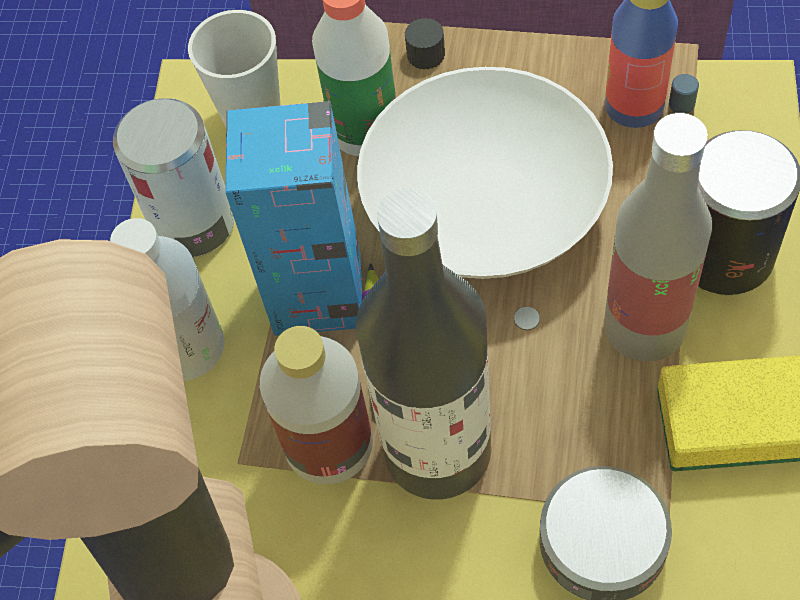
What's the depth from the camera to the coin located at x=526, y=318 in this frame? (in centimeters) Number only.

95.0

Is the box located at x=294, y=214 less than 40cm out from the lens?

no

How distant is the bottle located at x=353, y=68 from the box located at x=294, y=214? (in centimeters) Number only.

17.0

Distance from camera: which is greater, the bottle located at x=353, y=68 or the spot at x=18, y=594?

spot at x=18, y=594

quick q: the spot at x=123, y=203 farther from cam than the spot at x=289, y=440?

yes

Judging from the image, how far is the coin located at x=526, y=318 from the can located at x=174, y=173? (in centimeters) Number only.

27.6

